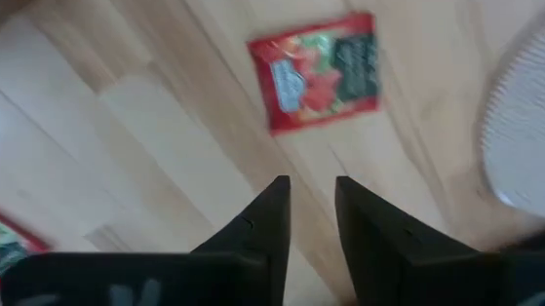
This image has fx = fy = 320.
Operator: How much farther forward along the tool axis is the red tea sachet at (315, 61) than the fingertips? I need it in cm.
Robot: 10.3cm
Operator: how far should the hand go to the side and up or down to be in front of the red tea sachet at (315, 61)
I need it in cm.
Robot: Right by 0.9cm, then up by 2.8cm
